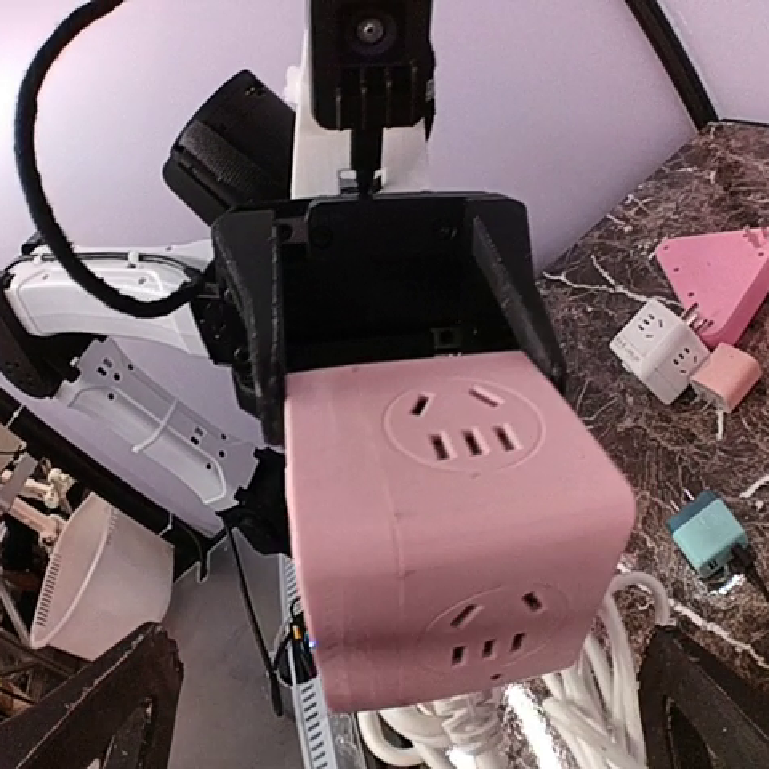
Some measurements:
Query: In a horizontally flipped copy of this photo, which side would the white plug be on compared with the pink adapter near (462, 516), left or right?
Result: left
Query: From the camera's view, is it untrue that the white plug is not to the left of the pink adapter?
Result: no
